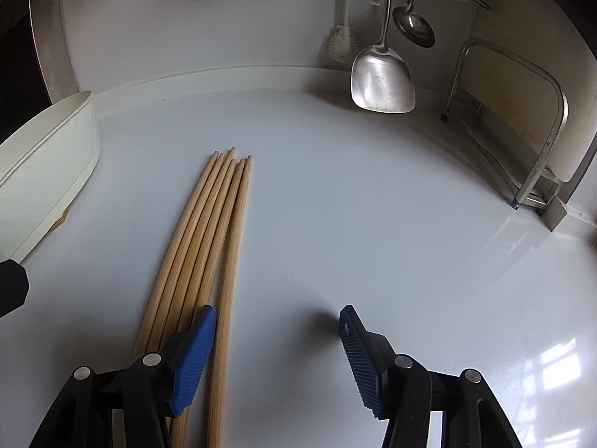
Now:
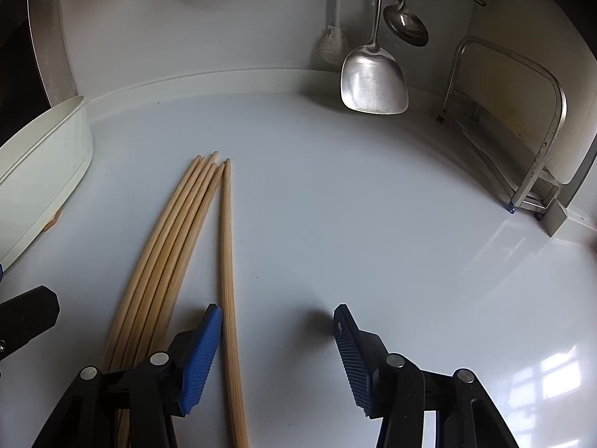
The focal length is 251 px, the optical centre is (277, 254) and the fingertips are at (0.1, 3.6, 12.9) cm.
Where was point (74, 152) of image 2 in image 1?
[83, 148]
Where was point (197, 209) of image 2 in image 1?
[222, 206]
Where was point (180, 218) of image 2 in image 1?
[206, 214]
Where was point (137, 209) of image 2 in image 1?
[149, 209]
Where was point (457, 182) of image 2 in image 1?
[463, 179]
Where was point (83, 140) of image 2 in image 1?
[92, 136]
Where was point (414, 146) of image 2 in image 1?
[422, 145]
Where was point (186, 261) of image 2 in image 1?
[217, 259]
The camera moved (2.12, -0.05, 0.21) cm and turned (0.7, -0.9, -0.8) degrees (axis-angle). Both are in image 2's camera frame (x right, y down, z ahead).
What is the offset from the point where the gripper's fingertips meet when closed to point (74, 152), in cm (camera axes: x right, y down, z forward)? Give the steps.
Same point in image 1: (83, 148)
Lens distortion: too large to triangulate
Depth by eye ≈ 17.1 cm
Right of the camera ≈ -20.1 cm
Down from the camera ≈ -10.1 cm
From the fingertips = (right, down, depth) - fingertips = (-20.1, -10.1, 17.1) - (0.1, 3.6, 12.9) = (-20.2, -13.7, 4.2) cm
If I closed now, would that point be between the fingertips? no
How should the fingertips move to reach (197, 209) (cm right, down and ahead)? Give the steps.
Same point in image 1: (222, 206)
Lens distortion: too large to triangulate
Depth by eye ≈ 17.1 cm
Right of the camera ≈ -5.7 cm
Down from the camera ≈ -3.2 cm
From the fingertips = (right, down, depth) - fingertips = (-5.7, -3.2, 17.1) - (0.1, 3.6, 12.9) = (-5.8, -6.8, 4.2) cm
If I closed now, would that point be between the fingertips? no
